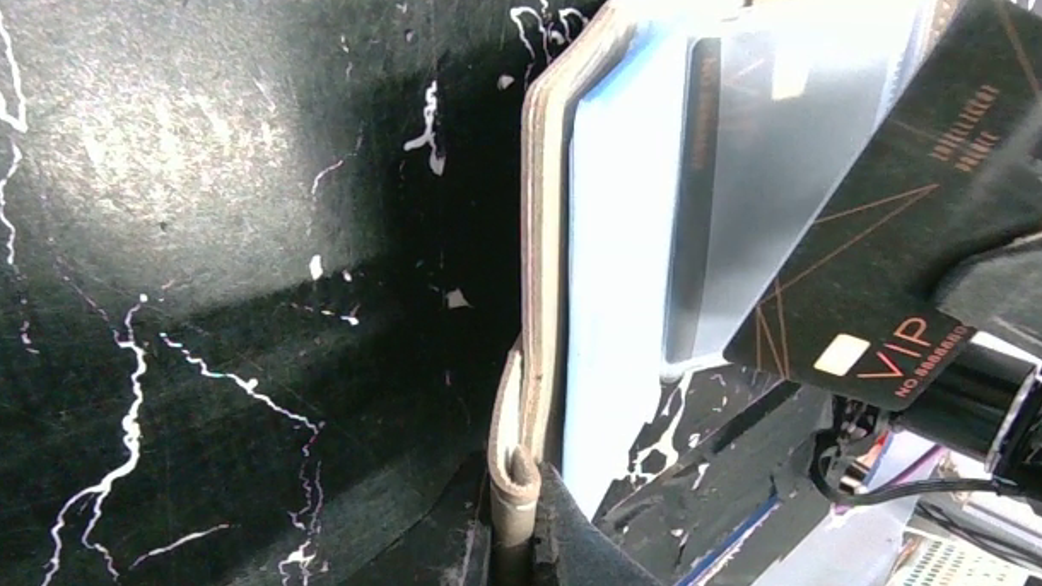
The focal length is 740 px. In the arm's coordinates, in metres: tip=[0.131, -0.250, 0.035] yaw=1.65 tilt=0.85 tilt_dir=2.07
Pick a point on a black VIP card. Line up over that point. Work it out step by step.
Black VIP card: at (1027, 120)
Spot straight below the gripper: (436, 426)
Error right in the picture ≈ 0.089 m
Error up in the picture ≈ 0.063 m
Picture right, in the arm's axes = (cos(yaw), sin(yaw)) = (cos(1.65), sin(1.65)) = (-0.079, 0.997)
Picture up, in the arm's axes = (-sin(yaw), cos(yaw)) = (-0.997, -0.079)
Move = error right × picture right + error up × picture up = 0.089 × (-0.079, 0.997) + 0.063 × (-0.997, -0.079) = (-0.070, 0.084) m
Goal = tip + move = (0.131, -0.250) + (-0.070, 0.084) = (0.061, -0.166) m
Distance to move = √((-0.070)² + 0.084²) = 0.109 m
Lined up before moving (within 0.02 m)? 0.109 ≥ 0.02, so no
